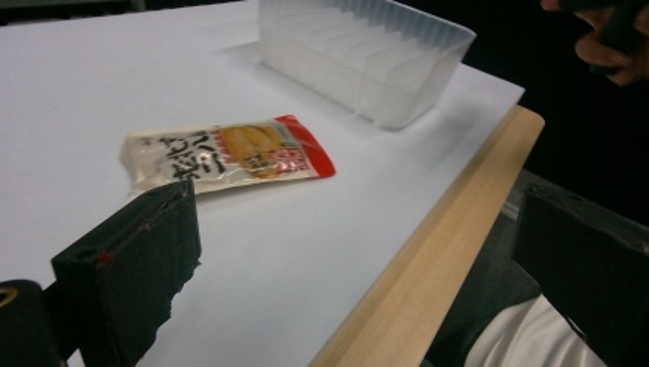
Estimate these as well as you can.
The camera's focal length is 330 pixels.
Could you figure out which of the point at x=114, y=132 and the point at x=513, y=158 is farther away?
Answer:
point at x=513, y=158
From this vantage point, how far off is the point at x=156, y=150 (m)? Just the number.
Answer:
0.245
Estimate the camera's range to the point at x=306, y=288. Answer in m. Just the number.
Answer:
0.203
Find the distance between the point at x=117, y=19 and the camera. Answer in m. Just the number.
Answer:
0.459
Give the depth of the point at x=57, y=161 relative to the camera. Answer in m. Just the number.
Answer:
0.244
Depth to the point at x=268, y=95, please. Answer in m. Just the number.
Answer:
0.368
